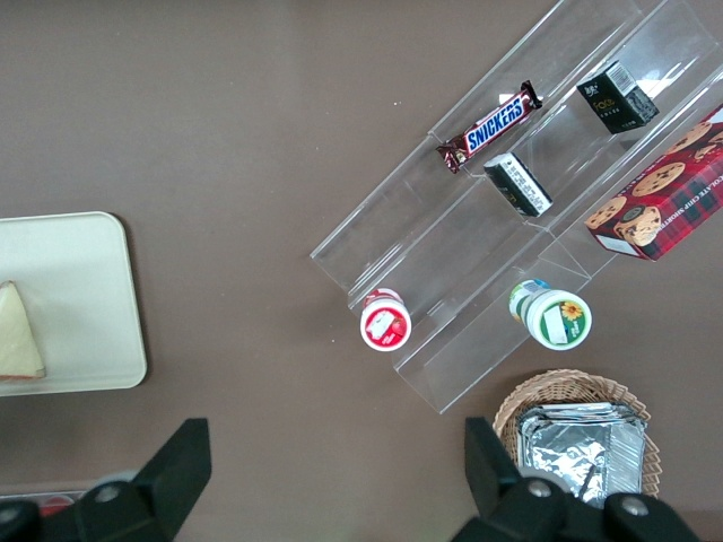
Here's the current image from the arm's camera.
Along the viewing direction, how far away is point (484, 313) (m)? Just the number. 0.63
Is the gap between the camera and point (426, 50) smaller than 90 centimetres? Yep.
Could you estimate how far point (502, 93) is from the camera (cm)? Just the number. 58
